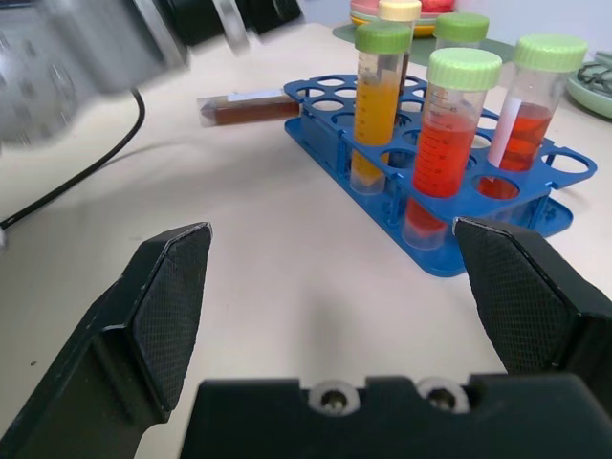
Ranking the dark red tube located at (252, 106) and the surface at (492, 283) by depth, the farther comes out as the dark red tube located at (252, 106).
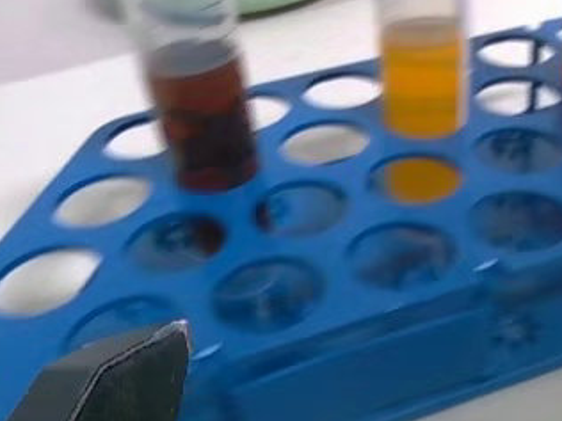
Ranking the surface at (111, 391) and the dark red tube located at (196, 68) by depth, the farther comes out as the dark red tube located at (196, 68).
